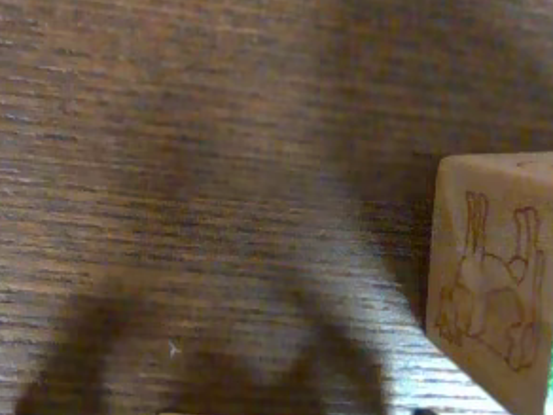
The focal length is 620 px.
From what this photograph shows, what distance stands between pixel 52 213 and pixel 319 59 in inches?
1.72

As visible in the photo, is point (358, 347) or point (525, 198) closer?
point (525, 198)

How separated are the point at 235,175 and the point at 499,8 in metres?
0.044

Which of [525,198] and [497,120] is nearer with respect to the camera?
[525,198]

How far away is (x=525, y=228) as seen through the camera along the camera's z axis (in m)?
0.074

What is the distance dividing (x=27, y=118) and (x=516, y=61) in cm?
7.0

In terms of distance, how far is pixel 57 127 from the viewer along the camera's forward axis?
0.084 metres

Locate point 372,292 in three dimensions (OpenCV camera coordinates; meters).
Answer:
(0.014, 0.013, 0.097)

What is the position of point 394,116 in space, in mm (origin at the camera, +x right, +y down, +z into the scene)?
(17, -13, 93)

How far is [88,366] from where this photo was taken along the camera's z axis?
0.297 feet

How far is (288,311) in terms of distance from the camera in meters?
0.095

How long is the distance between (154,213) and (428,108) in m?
0.043

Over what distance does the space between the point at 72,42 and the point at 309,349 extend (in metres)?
0.058

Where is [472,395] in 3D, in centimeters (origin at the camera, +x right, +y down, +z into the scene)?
(3.2, 3.1, 10.5)

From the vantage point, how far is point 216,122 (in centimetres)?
8.8

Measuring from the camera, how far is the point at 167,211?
0.089 m

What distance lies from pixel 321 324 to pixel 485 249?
0.028m

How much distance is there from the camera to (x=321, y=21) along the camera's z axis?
8.8 cm

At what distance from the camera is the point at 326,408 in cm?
10.0

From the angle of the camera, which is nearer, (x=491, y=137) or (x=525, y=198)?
(x=525, y=198)

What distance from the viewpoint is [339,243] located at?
95mm
